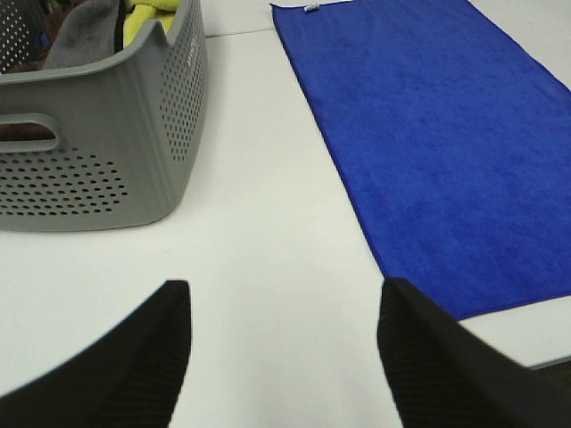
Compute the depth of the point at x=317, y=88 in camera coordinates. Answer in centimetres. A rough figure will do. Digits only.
58
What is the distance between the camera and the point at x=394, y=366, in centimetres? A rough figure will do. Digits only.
11
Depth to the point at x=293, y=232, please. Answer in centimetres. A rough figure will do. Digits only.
44
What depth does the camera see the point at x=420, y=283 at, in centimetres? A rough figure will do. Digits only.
40
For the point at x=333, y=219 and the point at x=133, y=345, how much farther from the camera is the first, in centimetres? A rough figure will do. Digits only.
36
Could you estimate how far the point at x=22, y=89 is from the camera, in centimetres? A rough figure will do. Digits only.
29
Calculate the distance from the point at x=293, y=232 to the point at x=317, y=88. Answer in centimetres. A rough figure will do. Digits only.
23
